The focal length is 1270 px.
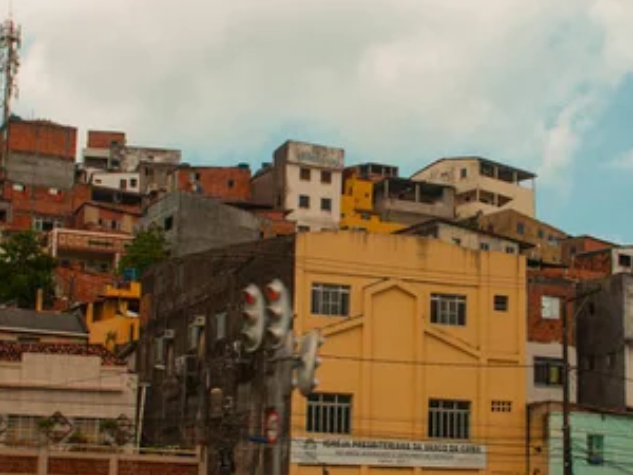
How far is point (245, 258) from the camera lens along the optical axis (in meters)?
53.2

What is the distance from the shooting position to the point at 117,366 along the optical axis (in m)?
51.8

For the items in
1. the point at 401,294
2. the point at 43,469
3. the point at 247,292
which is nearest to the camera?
the point at 247,292

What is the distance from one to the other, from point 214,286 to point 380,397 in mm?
10658

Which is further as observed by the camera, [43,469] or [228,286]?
[228,286]

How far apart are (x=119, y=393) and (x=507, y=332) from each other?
16.1 m

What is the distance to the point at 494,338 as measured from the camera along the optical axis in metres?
52.7

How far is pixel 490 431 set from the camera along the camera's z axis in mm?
51449

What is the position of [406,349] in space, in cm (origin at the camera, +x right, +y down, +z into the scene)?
(360, 450, 5102)

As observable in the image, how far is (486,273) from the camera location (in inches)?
2094

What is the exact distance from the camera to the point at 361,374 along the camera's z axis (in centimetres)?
4989

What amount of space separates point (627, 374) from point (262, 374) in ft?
58.7

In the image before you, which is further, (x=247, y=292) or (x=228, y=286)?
(x=228, y=286)

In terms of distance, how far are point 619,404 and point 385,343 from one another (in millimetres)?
13644

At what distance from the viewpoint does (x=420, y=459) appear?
4967 centimetres

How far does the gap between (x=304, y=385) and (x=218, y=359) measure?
3605 centimetres

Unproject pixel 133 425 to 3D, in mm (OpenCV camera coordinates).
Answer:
(-7156, 7383, 50289)

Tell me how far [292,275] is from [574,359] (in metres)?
17.0

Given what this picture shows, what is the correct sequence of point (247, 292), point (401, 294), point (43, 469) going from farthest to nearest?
1. point (401, 294)
2. point (43, 469)
3. point (247, 292)

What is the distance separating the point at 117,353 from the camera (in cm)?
6747

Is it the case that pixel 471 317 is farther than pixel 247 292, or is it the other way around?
pixel 471 317

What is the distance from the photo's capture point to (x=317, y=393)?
1929 inches

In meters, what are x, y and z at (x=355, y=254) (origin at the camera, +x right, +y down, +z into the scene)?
(1.57, 0.68, 51.15)
